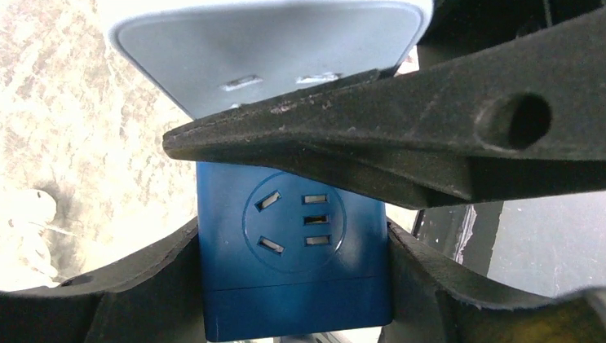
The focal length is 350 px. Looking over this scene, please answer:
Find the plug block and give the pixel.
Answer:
[265,49]

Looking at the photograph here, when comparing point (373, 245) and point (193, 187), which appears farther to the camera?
point (193, 187)

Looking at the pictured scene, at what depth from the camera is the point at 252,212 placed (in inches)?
4.23

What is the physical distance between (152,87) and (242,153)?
1.044ft

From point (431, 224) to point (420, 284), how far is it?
377 mm

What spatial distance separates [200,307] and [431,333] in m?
0.073

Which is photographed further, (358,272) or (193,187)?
(193,187)

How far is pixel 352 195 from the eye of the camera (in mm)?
109

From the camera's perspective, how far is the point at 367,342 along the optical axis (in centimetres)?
39.0

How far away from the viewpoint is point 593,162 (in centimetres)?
5.7

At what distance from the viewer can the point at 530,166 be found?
68mm

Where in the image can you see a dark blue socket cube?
(294, 248)

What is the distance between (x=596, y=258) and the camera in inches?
20.29

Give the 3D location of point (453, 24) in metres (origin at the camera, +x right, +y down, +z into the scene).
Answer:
(0.043, -0.042, 0.099)

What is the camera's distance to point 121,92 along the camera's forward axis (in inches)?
13.81

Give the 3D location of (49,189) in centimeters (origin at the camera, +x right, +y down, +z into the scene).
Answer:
(-22.7, 1.6, 32.1)

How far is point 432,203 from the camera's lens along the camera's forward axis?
10.3 cm

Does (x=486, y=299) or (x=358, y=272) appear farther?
(x=358, y=272)

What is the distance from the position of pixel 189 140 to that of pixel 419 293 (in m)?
0.067
